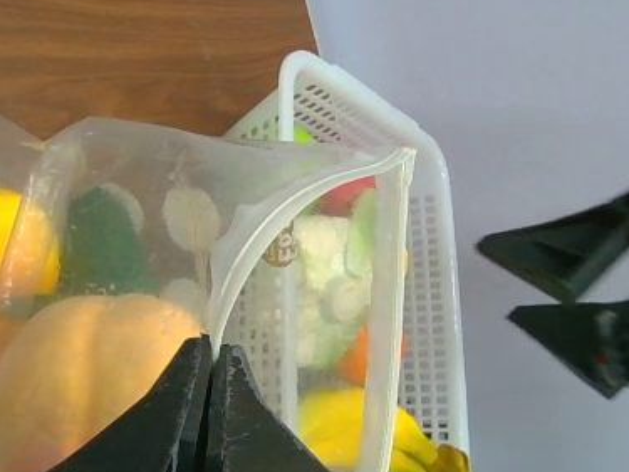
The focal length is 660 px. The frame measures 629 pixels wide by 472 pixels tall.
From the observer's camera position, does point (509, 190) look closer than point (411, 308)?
No

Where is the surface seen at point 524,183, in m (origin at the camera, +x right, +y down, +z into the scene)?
(0.206, -0.051, 0.671)

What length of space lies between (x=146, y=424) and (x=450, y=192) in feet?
2.11

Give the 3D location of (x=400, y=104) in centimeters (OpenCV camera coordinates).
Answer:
(9.1, -14.1, 72.3)

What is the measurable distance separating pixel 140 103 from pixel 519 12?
1.257 feet

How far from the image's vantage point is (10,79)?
1.256ft

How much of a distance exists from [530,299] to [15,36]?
53.8 cm

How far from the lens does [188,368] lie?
12.0 centimetres

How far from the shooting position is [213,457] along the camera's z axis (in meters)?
0.08

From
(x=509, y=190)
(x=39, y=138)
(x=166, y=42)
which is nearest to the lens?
(x=39, y=138)

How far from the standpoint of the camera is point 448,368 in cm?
59.8

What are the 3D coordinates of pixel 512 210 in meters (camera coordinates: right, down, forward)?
(0.198, -0.025, 0.682)

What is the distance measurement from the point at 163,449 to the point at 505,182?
0.64 meters

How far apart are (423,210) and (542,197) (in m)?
0.12

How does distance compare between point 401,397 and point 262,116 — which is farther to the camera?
point 401,397

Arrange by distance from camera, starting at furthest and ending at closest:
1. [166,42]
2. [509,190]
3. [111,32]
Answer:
[509,190], [166,42], [111,32]

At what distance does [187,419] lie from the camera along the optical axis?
0.10m

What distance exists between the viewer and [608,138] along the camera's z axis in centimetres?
62.4

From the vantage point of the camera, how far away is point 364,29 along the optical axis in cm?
72.8

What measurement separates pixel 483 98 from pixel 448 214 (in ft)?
0.43

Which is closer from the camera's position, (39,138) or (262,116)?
(39,138)

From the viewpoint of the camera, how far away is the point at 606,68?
0.61 metres

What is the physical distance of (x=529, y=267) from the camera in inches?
15.72
